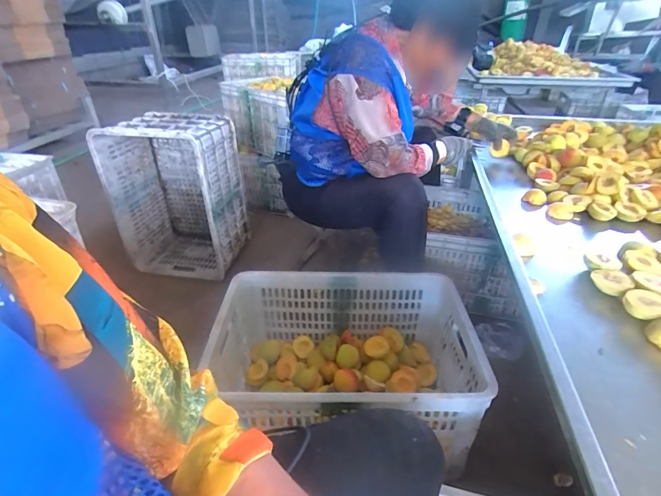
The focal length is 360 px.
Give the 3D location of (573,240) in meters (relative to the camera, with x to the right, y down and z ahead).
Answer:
(0.557, -0.018, 0.831)

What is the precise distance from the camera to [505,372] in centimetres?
94.7

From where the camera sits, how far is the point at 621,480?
36.8 cm

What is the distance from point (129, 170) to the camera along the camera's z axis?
48.37 inches

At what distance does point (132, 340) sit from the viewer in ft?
0.808

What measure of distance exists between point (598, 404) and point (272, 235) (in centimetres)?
153.4

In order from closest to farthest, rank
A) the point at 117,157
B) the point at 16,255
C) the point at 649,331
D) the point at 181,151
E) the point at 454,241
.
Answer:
1. the point at 16,255
2. the point at 649,331
3. the point at 454,241
4. the point at 117,157
5. the point at 181,151

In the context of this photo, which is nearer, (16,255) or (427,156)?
(16,255)

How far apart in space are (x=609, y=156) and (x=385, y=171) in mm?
705

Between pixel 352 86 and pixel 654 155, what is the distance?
923mm

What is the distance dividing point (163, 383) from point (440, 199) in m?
1.218

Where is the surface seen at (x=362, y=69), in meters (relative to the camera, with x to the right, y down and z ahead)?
(0.075, -0.423, 0.864)

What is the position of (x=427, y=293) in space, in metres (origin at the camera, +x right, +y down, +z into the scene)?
(0.237, 0.111, 0.883)

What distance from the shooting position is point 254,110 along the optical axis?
5.020ft

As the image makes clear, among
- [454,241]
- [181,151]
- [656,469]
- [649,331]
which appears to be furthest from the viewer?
[181,151]

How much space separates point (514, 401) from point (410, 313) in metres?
0.329

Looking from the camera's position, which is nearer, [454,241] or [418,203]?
[418,203]

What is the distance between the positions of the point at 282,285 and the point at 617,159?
101.0 cm

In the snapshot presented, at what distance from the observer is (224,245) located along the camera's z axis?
1269mm

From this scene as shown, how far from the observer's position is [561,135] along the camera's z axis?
1152 mm

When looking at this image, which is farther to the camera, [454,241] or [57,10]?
[57,10]

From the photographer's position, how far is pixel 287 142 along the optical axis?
111.0cm

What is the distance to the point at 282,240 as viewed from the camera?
71.28 inches
